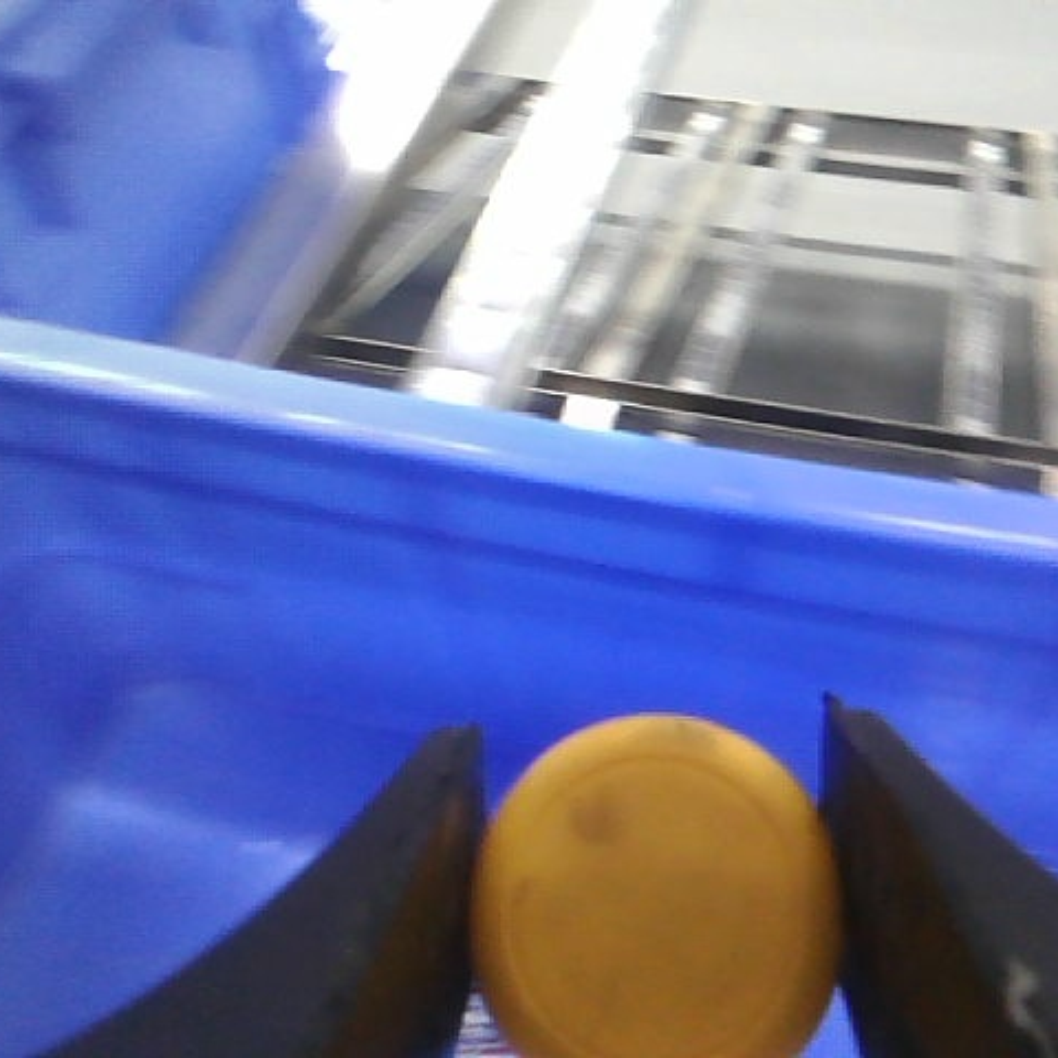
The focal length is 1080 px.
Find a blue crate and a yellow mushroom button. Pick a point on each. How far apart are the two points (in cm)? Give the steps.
Blue crate: pixel (225, 578), depth ≈ 28.6 cm
Yellow mushroom button: pixel (655, 898), depth ≈ 10.1 cm
Difference in the image plane ≈ 11.4 cm
Depth difference = 28.6 - 10.1 = 18.5 cm
Distance = √(difference in the image plane² + depth difference²) = √(11.4² + 18.5²) = 21.7 cm
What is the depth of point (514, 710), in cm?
30.4
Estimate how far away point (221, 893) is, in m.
0.310
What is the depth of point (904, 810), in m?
0.091
